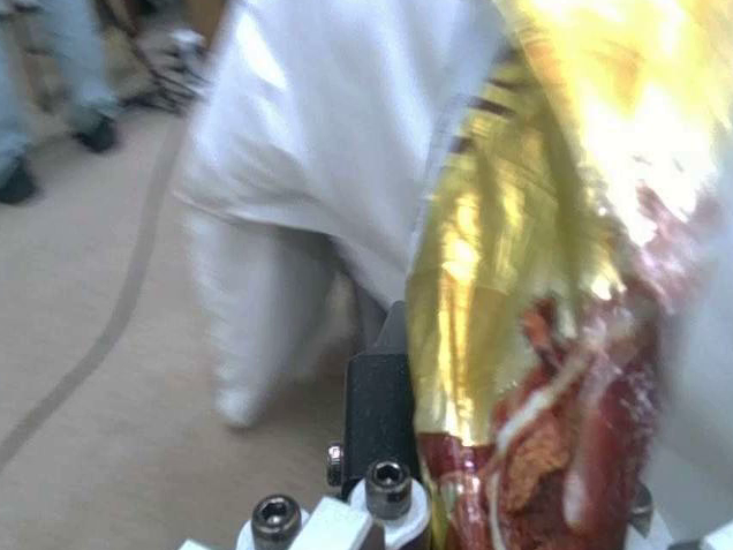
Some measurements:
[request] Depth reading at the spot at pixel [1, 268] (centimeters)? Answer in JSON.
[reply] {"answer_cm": 136.0}
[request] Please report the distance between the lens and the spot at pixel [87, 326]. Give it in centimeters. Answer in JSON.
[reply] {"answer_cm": 113.1}
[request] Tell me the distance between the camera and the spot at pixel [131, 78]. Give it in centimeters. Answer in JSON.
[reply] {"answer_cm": 227.4}
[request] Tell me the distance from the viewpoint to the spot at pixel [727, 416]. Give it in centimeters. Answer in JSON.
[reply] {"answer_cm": 19.9}
